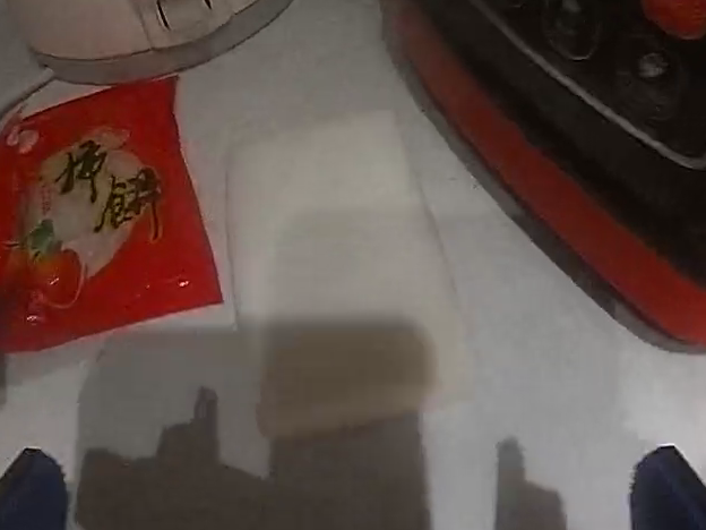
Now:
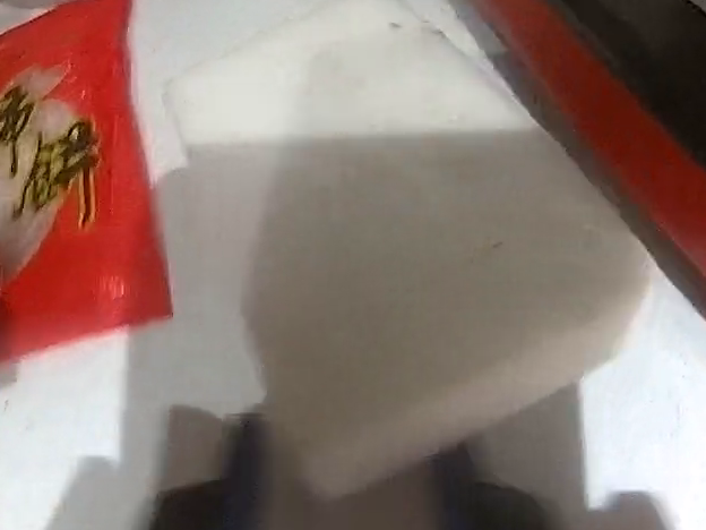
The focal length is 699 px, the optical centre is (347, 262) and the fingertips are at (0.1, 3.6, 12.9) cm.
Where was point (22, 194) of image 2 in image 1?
[101, 216]
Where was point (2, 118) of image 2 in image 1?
[80, 162]
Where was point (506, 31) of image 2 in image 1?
[450, 111]
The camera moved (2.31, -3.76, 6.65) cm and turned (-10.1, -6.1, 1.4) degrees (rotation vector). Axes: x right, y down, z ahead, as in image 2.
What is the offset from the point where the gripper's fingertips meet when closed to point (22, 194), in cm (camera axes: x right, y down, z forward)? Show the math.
In image 1: (101, 216)
Lens distortion: too large to triangulate
Depth by eye ≈ 16.8 cm
Right of the camera ≈ -8.5 cm
Down from the camera ≈ -1.8 cm
Offset = (right, down, depth) − fingertips = (-8.5, -1.8, 16.8) − (0.1, 3.6, 12.9) = (-8.6, -5.4, 3.9) cm
If I closed now, would that point be between the fingertips? no
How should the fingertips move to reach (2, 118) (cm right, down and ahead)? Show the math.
In image 1: (80, 162)
Lens distortion: too large to triangulate
Depth by eye ≈ 18.0 cm
Right of the camera ≈ -9.9 cm
Down from the camera ≈ -4.1 cm
Offset = (right, down, depth) − fingertips = (-9.9, -4.1, 18.0) − (0.1, 3.6, 12.9) = (-10.0, -7.7, 5.1) cm
If I closed now, would that point be between the fingertips? no
